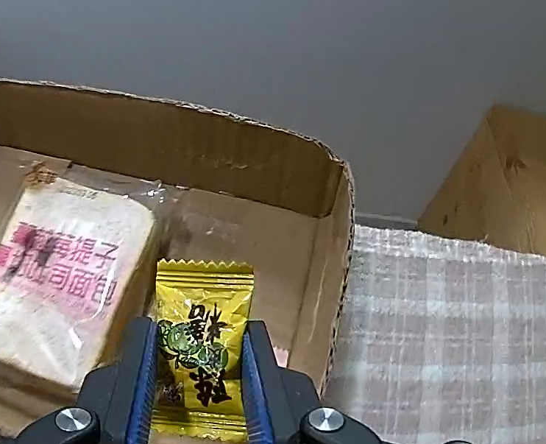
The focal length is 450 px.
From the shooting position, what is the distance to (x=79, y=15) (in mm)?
596

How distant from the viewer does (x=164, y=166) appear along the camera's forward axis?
0.26 metres

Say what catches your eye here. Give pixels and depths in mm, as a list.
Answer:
- pink checked cloth (470, 327): 249 mm
- yellow snack packet (201, 342): 113 mm

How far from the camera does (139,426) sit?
7.7 centimetres

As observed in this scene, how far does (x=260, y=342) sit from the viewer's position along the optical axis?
0.356 ft

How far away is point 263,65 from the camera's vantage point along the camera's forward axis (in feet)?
2.24

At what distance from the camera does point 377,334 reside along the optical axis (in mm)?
242

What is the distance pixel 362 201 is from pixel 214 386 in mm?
897

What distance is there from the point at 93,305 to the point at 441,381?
0.19 metres

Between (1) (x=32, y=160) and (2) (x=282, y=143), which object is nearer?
(2) (x=282, y=143)

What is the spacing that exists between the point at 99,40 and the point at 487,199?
681 millimetres

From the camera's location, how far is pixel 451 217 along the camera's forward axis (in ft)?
2.78

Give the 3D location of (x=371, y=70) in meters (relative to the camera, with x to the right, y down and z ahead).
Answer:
(0.160, -0.234, 0.675)

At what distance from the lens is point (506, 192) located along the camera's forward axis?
25.25 inches

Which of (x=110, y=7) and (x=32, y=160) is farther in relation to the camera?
(x=110, y=7)

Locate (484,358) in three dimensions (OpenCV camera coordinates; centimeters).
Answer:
(12.8, 7.9, 24.1)

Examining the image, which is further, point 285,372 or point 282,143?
point 282,143

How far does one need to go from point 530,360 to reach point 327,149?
18.2 centimetres
